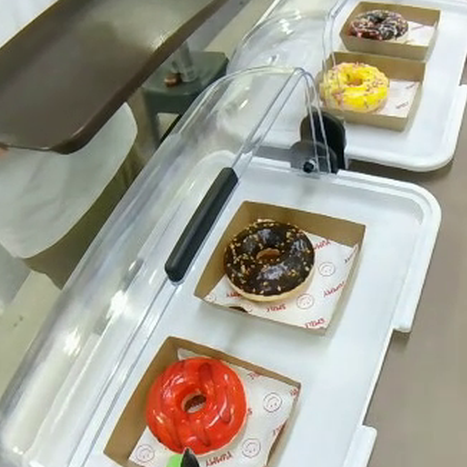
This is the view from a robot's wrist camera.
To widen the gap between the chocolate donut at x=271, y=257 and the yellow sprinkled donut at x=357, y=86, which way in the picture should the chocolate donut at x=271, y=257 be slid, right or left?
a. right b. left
b. left
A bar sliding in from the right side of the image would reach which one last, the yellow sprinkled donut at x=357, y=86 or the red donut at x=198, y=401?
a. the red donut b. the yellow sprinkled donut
a. the red donut
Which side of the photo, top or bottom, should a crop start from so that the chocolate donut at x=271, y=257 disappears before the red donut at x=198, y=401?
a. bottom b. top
b. top
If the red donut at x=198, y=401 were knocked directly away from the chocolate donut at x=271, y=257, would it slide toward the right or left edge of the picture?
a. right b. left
b. left
